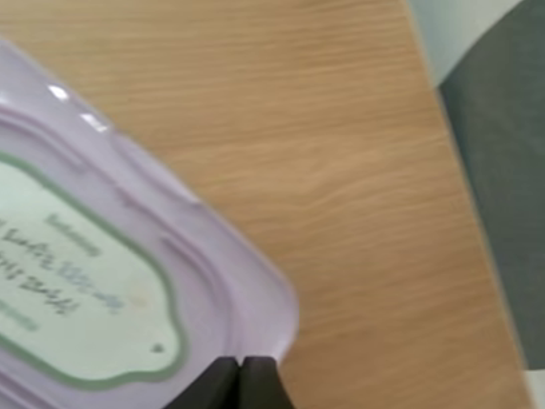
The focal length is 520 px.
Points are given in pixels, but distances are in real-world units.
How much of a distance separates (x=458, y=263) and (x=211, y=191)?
0.12m

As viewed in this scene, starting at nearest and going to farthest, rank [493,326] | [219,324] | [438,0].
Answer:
[219,324], [493,326], [438,0]

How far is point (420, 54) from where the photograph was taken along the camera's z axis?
26.2cm

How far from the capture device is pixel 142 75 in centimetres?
20.9

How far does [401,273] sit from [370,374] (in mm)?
46

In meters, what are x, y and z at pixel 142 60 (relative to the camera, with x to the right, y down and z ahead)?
(-0.051, -0.056, 0.211)

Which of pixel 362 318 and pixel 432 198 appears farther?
pixel 432 198

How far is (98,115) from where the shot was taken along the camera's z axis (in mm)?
196

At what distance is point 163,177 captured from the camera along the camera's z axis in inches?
7.68

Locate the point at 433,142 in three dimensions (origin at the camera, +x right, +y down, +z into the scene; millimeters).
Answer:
(78, -30, 248)

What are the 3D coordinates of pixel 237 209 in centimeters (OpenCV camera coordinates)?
(-1.4, 0.2, 20.4)

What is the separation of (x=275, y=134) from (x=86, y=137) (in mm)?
75

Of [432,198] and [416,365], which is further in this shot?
[432,198]

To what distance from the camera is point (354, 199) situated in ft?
0.73

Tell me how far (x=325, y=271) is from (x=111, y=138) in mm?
96

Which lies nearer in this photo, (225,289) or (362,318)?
(225,289)

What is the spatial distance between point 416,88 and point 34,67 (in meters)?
0.17

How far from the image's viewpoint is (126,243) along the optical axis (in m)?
0.18

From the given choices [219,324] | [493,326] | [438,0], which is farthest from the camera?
[438,0]

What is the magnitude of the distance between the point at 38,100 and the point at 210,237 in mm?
75

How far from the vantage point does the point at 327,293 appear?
20.6 cm

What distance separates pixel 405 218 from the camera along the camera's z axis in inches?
9.04

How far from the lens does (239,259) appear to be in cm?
19.7
